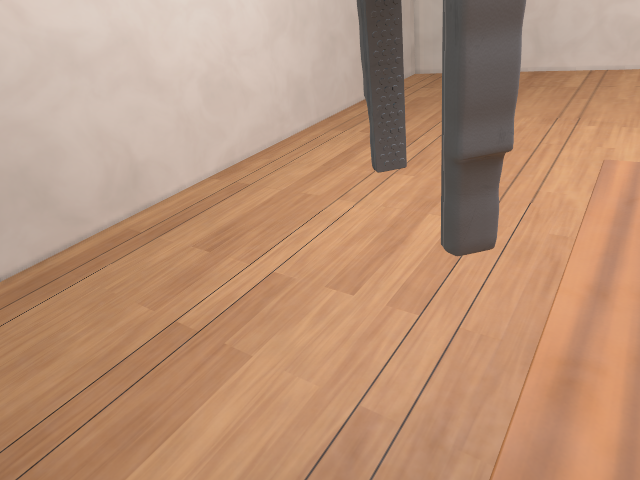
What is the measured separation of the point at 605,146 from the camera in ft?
8.924

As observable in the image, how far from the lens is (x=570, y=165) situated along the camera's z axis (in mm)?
2540

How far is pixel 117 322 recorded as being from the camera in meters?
1.775

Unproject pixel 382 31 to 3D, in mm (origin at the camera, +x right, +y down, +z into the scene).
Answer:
(29, -96, 201)

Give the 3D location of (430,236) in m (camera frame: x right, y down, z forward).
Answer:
(0.518, -0.016, 2.048)

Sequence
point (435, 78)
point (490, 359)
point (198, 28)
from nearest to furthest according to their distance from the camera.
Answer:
point (490, 359)
point (198, 28)
point (435, 78)

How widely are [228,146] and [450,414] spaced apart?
102.09 inches

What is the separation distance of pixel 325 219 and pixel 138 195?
4.077 feet

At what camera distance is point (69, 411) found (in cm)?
139.4

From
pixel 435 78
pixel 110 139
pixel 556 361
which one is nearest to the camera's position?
pixel 556 361

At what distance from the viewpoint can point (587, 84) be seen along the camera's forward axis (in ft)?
13.333

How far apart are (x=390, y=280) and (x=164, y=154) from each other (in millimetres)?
1815

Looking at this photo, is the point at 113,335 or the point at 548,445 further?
the point at 113,335

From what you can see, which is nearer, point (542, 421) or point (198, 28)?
point (542, 421)

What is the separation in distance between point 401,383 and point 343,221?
1.114 metres

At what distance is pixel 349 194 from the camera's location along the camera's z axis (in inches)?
101.74

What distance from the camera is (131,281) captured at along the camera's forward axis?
6.693 ft

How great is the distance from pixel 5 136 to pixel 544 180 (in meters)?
2.773

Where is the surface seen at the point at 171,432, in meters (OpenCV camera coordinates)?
(-0.433, 0.561, 1.274)

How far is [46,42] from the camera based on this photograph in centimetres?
216.7

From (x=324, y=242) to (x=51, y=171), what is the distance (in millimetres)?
1491

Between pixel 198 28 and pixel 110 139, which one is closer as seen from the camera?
pixel 110 139

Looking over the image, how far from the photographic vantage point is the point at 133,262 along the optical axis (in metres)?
2.198
